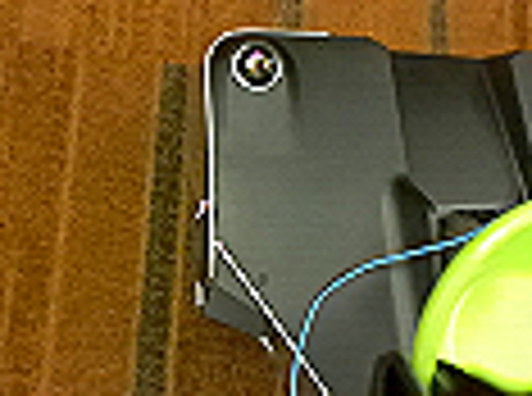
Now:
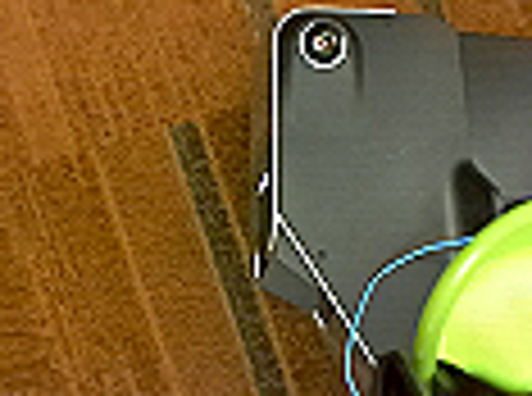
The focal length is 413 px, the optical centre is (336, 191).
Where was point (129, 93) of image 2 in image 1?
[141, 17]
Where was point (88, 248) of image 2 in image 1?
[33, 136]
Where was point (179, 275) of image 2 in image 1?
[110, 198]
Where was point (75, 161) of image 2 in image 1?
[60, 53]
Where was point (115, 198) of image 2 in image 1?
[83, 102]
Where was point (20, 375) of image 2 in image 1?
out of view
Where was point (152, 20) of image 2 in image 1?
out of view
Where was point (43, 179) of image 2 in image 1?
[21, 56]
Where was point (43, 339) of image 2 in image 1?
out of view
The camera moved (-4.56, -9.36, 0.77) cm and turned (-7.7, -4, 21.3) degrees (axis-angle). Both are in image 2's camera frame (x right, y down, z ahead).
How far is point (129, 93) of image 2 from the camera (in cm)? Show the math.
In image 1: (141, 17)
Lens distortion: small
Without the rotation = (141, 17) rotated by (7.7, 4, -21.3) degrees = (105, 38)
Shift in y = 38 - 93 = -55 px
Pixels from centre = 38 - 191 = -153 px
Depth = (focal length * move down - pixels from centre * move ahead) / shift = (413 * (-9.36) - (-153) * 0.77) / (-55) = (-3865.68 - (-117.81)) / (-55) = -3747.87 / (-55) = 68.1 cm
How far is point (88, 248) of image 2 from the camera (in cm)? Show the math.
In image 1: (33, 136)
Lens distortion: small
Without the rotation = (33, 136) rotated by (7.7, 4, -21.3) degrees = (63, 189)
Shift in y = 189 - 248 = -59 px
Pixels from centre = 189 - 191 = -2 px
Depth = (focal length * move down - pixels from centre * move ahead) / shift = (413 * (-9.36) - (-2) * 0.77) / (-59) = (-3865.68 - (-1.54)) / (-59) = -3864.14 / (-59) = 65.5 cm
